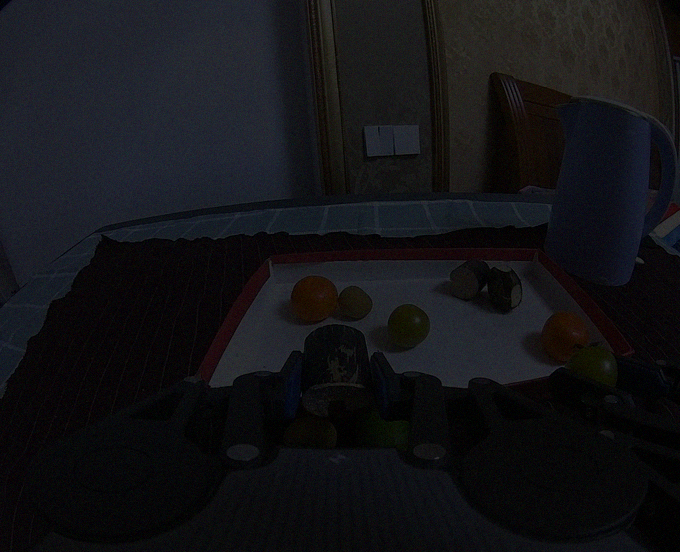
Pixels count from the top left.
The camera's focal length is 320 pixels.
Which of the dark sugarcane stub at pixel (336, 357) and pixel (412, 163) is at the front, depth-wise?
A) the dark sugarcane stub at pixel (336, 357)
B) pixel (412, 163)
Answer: A) the dark sugarcane stub at pixel (336, 357)
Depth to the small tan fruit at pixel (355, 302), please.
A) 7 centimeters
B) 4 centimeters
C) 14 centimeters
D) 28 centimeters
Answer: D) 28 centimeters
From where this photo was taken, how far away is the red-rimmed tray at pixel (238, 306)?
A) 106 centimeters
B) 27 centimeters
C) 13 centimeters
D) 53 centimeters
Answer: B) 27 centimeters
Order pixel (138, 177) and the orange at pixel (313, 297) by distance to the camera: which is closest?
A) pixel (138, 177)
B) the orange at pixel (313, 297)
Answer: B) the orange at pixel (313, 297)
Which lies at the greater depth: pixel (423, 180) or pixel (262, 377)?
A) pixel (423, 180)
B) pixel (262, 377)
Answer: A) pixel (423, 180)
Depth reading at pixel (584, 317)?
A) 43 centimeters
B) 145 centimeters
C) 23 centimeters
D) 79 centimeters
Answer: C) 23 centimeters
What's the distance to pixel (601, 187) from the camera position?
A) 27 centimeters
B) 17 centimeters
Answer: A) 27 centimeters
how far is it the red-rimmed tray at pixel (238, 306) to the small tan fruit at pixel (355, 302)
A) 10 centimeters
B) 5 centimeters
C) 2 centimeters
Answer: A) 10 centimeters
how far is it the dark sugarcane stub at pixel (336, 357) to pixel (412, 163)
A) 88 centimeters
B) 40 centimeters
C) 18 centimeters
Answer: A) 88 centimeters
